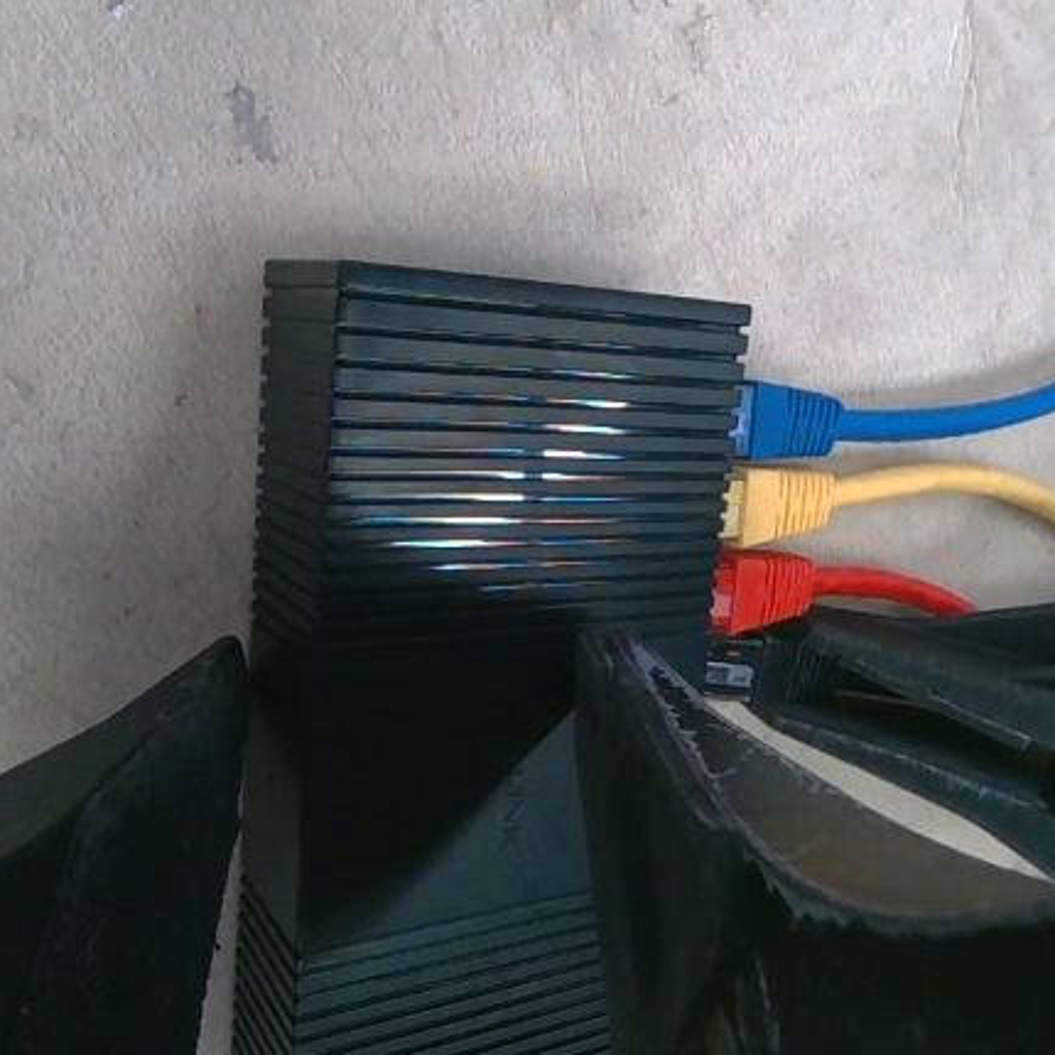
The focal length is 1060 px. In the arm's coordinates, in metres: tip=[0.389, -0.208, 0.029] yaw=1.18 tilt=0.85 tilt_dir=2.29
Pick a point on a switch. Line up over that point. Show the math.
Switch: pixel (496, 445)
Going straight down, the gripper lands at: (428, 648)
Error right in the image ≈ 0.004 m
Error up in the image ≈ 0.029 m
Image right, in the arm's axes = (cos(yaw), sin(yaw)) = (cos(1.18), sin(1.18)) = (0.381, 0.925)
Image up, in the arm's axes = (-sin(yaw), cos(yaw)) = (-0.925, 0.381)
Move = error right * image right + error up * image up = 0.004 * (0.381, 0.925) + 0.029 * (-0.925, 0.381) = (-0.025, 0.015) m
New position = tip + move = (0.389, -0.208) + (-0.025, 0.015) = (0.364, -0.193) m
Length of the move = sqrt((-0.025)^2 + 0.015^2) = 0.029 m
Already lined up (within 0.02 m)? 0.029 >= 0.02, so no
